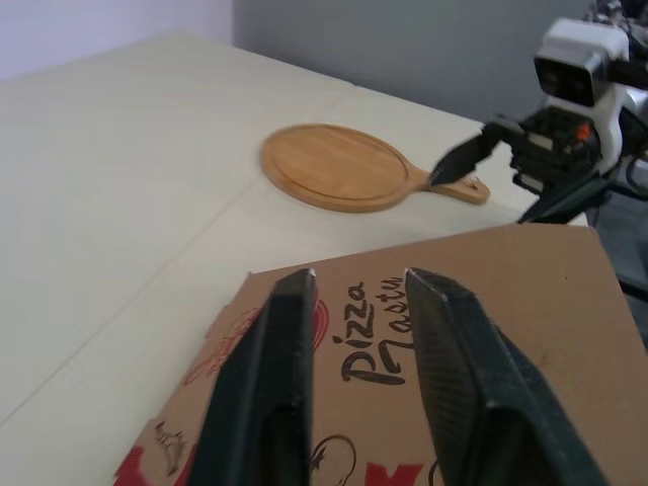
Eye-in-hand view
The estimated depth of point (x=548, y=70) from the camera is 262 mm.
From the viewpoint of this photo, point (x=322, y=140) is 559 mm away.
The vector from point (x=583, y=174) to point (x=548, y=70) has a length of 73 mm.
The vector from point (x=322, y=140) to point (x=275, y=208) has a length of 167 mm.
